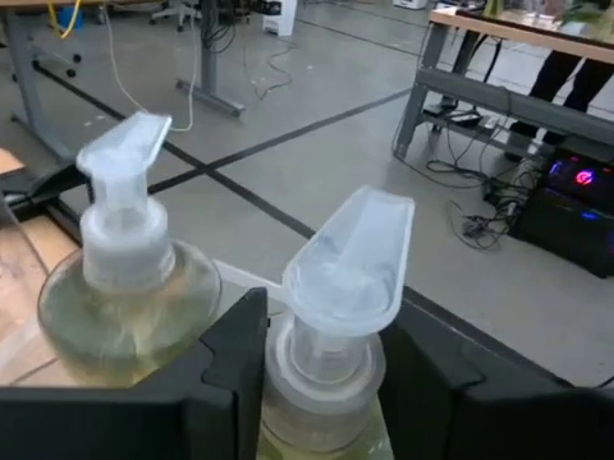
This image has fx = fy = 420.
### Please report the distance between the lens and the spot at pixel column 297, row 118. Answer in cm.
293.6 cm

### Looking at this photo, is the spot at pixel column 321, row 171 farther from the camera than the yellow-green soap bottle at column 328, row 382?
yes

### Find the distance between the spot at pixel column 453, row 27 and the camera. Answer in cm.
221.1 cm

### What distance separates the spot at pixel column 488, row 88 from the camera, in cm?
226.0 cm

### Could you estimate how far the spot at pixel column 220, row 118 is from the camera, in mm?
2763 mm

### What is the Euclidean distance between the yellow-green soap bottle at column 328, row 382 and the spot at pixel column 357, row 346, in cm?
0.9 cm

